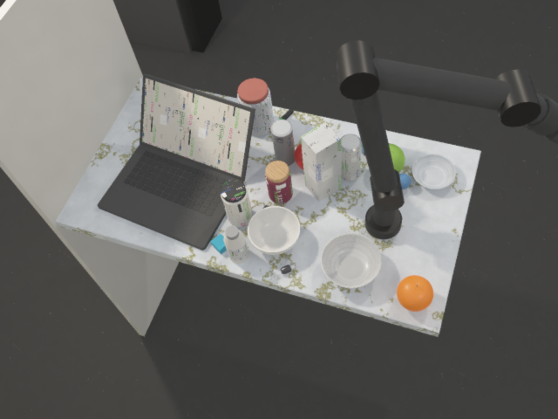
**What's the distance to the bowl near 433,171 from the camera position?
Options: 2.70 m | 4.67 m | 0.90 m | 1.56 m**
1.56 m

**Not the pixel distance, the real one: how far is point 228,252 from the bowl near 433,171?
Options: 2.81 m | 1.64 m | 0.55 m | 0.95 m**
0.55 m

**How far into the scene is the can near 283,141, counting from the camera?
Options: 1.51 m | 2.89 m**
1.51 m

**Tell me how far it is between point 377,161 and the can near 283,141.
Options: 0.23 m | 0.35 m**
0.35 m

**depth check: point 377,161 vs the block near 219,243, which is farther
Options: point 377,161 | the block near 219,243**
the block near 219,243

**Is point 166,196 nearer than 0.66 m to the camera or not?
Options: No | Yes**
No

